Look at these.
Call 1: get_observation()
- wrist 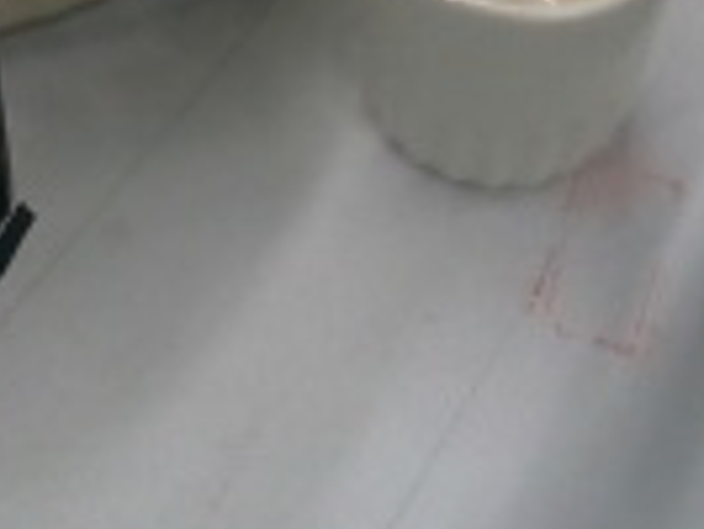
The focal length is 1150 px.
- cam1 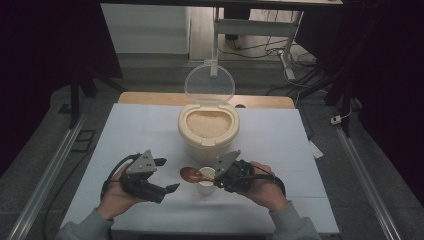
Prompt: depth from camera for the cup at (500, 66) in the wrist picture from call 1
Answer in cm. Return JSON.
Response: {"estimate_cm": 21.2}

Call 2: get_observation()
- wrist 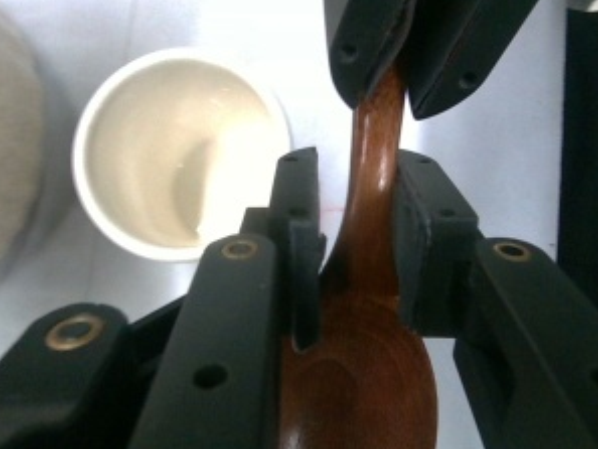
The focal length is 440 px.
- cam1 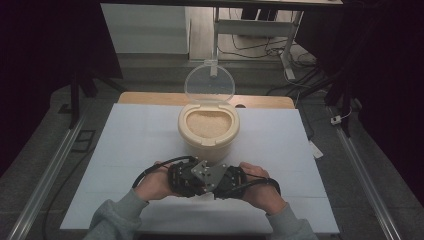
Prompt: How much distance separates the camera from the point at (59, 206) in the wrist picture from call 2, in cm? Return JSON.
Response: {"estimate_cm": 20.2}

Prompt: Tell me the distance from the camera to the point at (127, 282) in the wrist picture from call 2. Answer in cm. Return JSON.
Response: {"estimate_cm": 19.5}

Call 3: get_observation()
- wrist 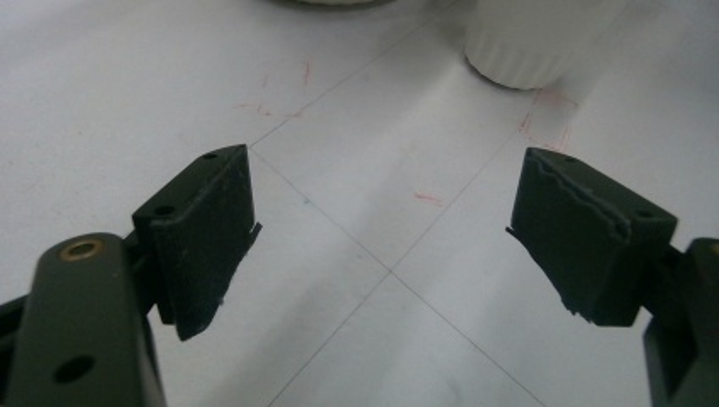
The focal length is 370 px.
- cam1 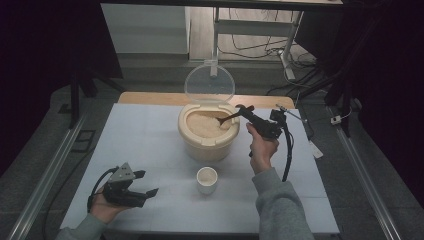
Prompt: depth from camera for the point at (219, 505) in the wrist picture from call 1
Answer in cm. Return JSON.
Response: {"estimate_cm": 23.3}

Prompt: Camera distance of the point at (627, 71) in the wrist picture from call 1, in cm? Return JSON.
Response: {"estimate_cm": 22.4}

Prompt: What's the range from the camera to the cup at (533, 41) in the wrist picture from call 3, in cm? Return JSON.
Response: {"estimate_cm": 18.6}

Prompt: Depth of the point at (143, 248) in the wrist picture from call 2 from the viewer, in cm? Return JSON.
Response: {"estimate_cm": 12.4}

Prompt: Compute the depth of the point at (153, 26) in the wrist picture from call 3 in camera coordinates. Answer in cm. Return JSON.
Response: {"estimate_cm": 22.1}

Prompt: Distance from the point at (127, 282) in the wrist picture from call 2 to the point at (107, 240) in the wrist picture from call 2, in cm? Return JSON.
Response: {"estimate_cm": 2.1}

